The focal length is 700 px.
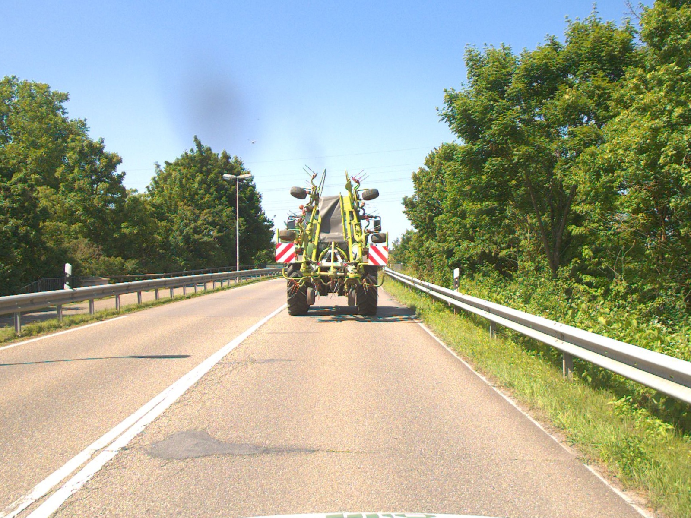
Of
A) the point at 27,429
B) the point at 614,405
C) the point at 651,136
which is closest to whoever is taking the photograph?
the point at 27,429

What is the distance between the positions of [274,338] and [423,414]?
6369 millimetres

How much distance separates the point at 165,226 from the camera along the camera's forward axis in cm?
4831

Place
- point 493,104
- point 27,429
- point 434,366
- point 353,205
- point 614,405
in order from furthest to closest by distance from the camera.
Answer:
1. point 493,104
2. point 353,205
3. point 434,366
4. point 614,405
5. point 27,429

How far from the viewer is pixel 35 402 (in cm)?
717

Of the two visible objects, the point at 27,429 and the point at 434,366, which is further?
the point at 434,366

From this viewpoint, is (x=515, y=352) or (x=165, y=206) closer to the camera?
(x=515, y=352)

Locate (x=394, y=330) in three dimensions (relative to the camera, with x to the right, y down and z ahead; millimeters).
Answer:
(1002, 1398, 14232)

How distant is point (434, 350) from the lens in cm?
1121

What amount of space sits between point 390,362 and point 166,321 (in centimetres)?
799

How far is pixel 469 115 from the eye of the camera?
68.0 feet

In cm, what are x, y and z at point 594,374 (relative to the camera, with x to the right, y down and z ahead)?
(266, 118, 748)

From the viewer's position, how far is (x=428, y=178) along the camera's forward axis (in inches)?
1827

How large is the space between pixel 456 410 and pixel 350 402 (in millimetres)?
1084

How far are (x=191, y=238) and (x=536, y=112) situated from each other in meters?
36.5

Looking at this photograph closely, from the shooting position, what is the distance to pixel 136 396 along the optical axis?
24.4 feet

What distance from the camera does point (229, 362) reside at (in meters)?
9.94

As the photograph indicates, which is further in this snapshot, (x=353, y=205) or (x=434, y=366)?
(x=353, y=205)

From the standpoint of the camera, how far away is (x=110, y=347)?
11495 mm

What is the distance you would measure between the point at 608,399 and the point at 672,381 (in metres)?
1.37

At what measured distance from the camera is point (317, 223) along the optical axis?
15938mm

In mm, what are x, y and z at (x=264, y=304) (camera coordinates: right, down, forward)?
(-2655, 1411, 22761)

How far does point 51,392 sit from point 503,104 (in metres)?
15.6
